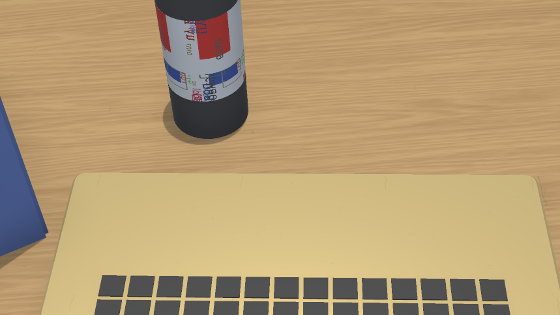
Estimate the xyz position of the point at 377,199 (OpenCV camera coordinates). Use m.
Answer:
(0.069, 0.030, 0.623)

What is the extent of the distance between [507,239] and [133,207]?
259 millimetres

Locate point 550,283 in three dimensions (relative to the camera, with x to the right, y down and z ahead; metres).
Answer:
(0.175, 0.081, 0.571)

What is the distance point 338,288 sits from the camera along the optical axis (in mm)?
571

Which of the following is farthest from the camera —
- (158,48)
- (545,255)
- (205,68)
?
(158,48)

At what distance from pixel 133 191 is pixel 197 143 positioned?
0.072 metres

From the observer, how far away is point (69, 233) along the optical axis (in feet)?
1.999

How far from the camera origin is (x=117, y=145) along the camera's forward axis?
2.240 ft

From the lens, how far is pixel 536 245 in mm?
592

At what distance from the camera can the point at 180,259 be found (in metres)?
0.592

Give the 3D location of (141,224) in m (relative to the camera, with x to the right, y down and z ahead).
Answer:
(-0.096, 0.046, 0.614)

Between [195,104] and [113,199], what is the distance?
0.094 meters

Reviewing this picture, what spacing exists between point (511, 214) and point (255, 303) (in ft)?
0.620

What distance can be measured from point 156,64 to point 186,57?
127mm

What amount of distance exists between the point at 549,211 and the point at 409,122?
12.9cm

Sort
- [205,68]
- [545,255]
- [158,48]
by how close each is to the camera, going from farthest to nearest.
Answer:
1. [158,48]
2. [205,68]
3. [545,255]

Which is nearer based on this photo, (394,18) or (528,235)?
(528,235)

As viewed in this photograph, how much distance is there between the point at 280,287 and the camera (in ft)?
1.880

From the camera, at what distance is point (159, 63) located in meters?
0.746

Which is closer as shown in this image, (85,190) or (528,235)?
(528,235)

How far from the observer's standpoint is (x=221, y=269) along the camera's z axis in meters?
0.585

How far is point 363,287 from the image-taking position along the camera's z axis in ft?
1.874
